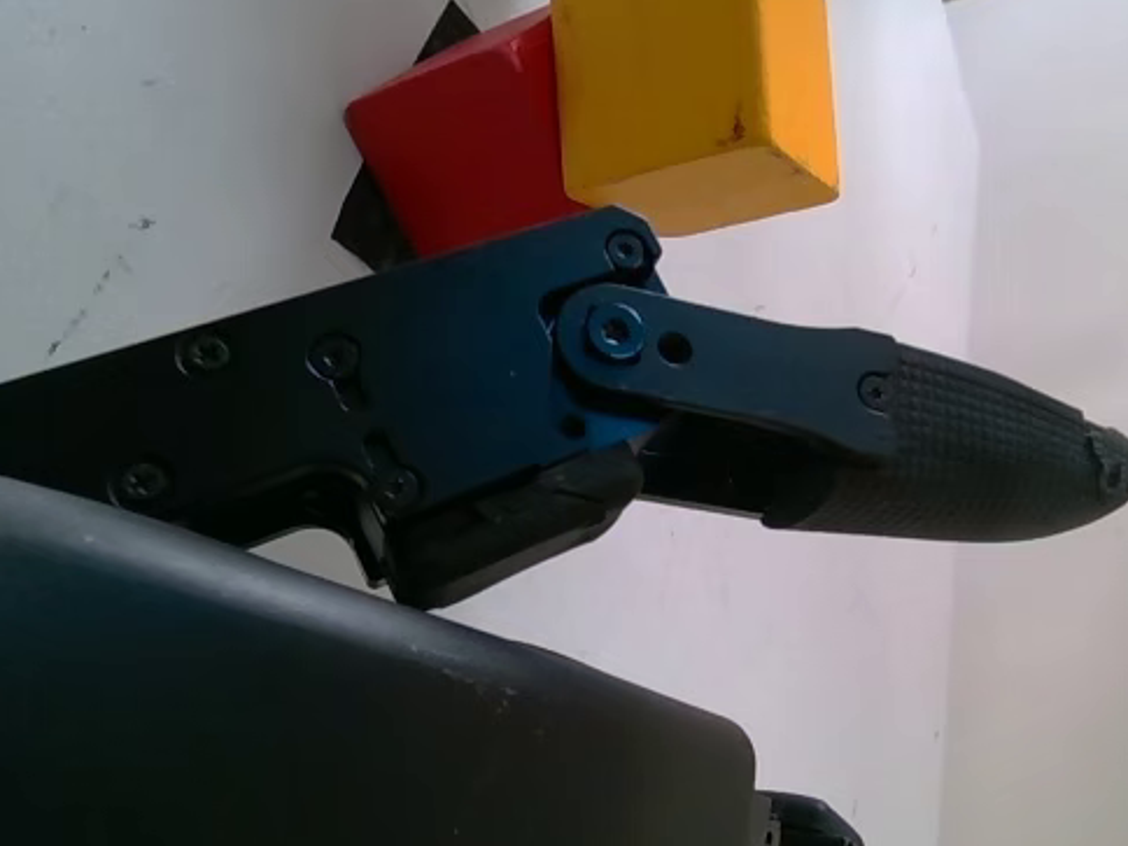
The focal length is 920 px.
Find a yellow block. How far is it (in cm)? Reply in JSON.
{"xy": [693, 45], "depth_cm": 17.4}
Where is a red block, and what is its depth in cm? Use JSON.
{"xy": [460, 138], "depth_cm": 19.2}
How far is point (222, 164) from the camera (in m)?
0.175
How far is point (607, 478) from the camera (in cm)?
8.9
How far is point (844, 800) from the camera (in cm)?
44.8
